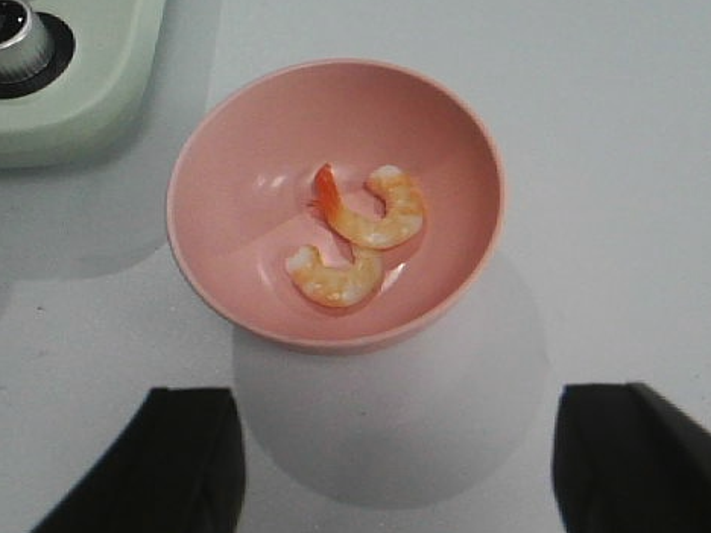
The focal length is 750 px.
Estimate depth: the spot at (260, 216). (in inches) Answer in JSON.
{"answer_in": 13.4}
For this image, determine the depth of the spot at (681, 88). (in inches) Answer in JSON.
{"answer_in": 15.0}
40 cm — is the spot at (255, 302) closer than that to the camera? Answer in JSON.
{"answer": true}
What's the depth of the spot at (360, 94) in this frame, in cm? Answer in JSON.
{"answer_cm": 33.3}
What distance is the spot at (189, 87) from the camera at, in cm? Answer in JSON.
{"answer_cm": 40.1}
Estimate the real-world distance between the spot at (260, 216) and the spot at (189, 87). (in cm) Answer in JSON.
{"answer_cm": 10.6}
